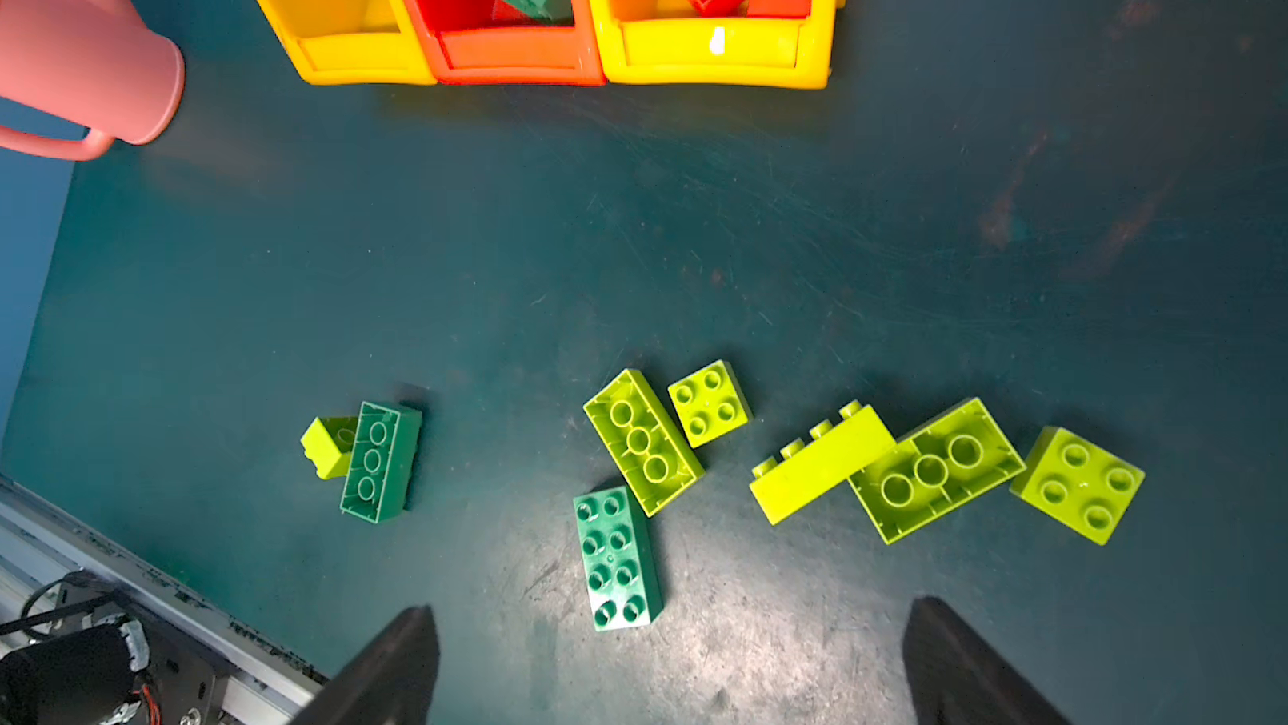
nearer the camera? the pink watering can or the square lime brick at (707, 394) square lime brick
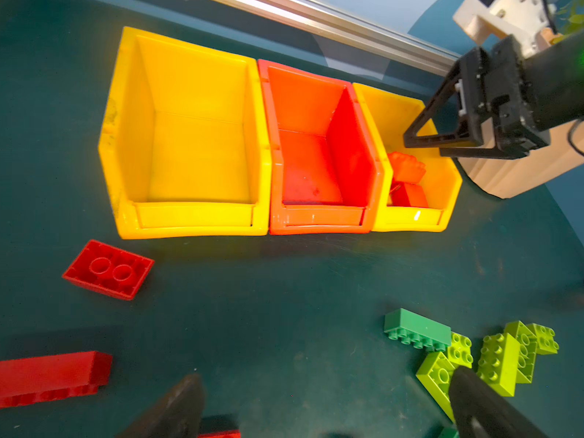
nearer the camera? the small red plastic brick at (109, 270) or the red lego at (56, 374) red lego
